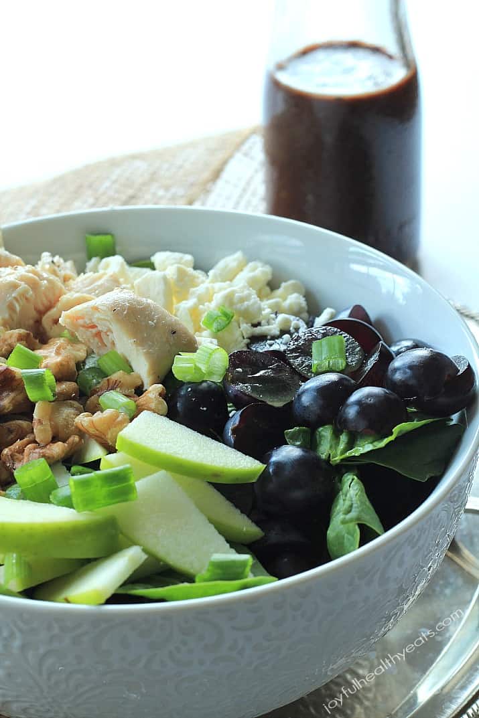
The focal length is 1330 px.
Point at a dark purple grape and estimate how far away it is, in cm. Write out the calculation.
Position in the image: (295, 484)
Opposite edges: (254, 484), (333, 483)
Span in the image = sqrt((333 - 254)^2 + (484 - 483)^2) = 79 px
Real span ≈ 2.2 cm
Distance from the camera = focal length * real span / span in the image = 1330 * 2.2 / 79 = 37.0 cm
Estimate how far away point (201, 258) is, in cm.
52.0
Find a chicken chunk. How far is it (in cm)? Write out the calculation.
Position in the image: (130, 332)
Opposite edges: (65, 312), (194, 350)
Span in the image = sqrt((194 - 65)^2 + (350 - 312)^2) = 134 px
Real span ≈ 4.3 cm
Distance from the camera = focal length * real span / span in the image = 1330 * 4.3 / 134 = 42.7 cm
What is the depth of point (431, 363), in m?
0.39
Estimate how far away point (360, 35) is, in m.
0.58
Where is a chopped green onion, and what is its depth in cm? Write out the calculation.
Position in the image: (103, 488)
Opposite edges: (71, 496), (134, 480)
Span in the image = sqrt((134 - 71)^2 + (496 - 480)^2) = 65 px
Real span ≈ 1.7 cm
Distance from the camera = focal length * real span / span in the image = 1330 * 1.7 / 65 = 34.8 cm
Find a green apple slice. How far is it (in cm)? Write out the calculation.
Position in the image: (185, 450)
Opposite edges: (122, 430), (259, 474)
Span in the image = sqrt((259 - 122)^2 + (474 - 430)^2) = 144 px
Real span ≈ 4.0 cm
Distance from the camera = focal length * real span / span in the image = 1330 * 4.0 / 144 = 36.9 cm
